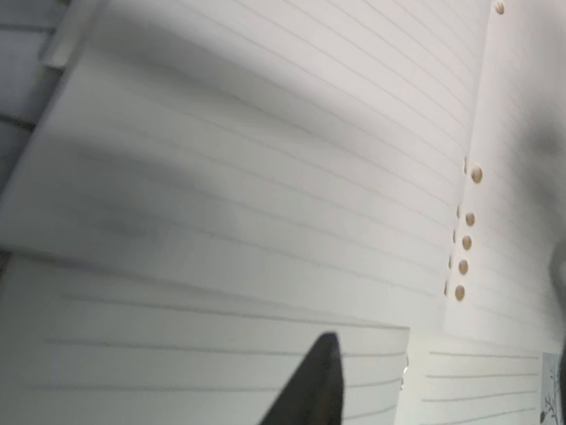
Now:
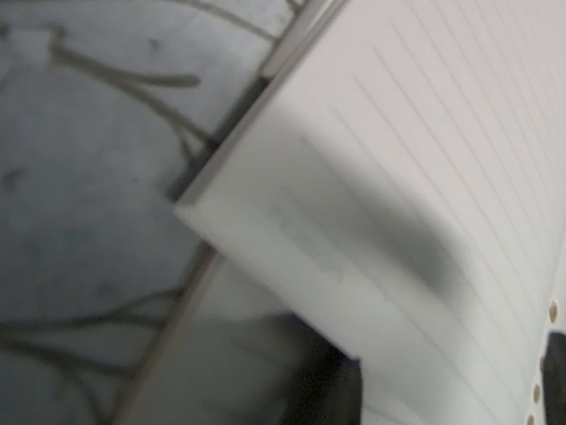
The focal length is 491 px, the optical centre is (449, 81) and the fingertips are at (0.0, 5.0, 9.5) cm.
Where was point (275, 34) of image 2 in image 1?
[48, 26]
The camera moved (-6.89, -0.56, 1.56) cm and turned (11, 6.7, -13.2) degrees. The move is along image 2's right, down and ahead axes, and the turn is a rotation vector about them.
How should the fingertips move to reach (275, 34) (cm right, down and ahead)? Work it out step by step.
Same point in image 1: (48, 26)
Lens distortion: small
Corrected for the turn = (48, 26) rotated by (-11, -6.7, 13.2) degrees = (-32, 14)
Shift in x = -32 - 275 = -307 px
Pixels from centre = -32 - 449 = -481 px
Depth = (focal length * move right - pixels from centre * move ahead) / shift = (491 * (-6.89) - (-481) * 1.56) / (-307) = (-3382.99 - (-750.36)) / (-307) = -2632.63 / (-307) = 8.6 cm
Right of the camera = (x - centre x) * depth / focal length = (275 - 449) * 8.6 / 491 = -3.0 cm
Down from the camera = (y - centre y) * depth / focal length = (34 - 81) * 8.6 / 491 = -0.8 cm
Offset = (right, down, depth) - fingertips = (-3.0, -0.8, 8.6) - (0.0, 5.0, 9.5) = (-3.0, -5.8, -0.9) cm
Between the fingers? no
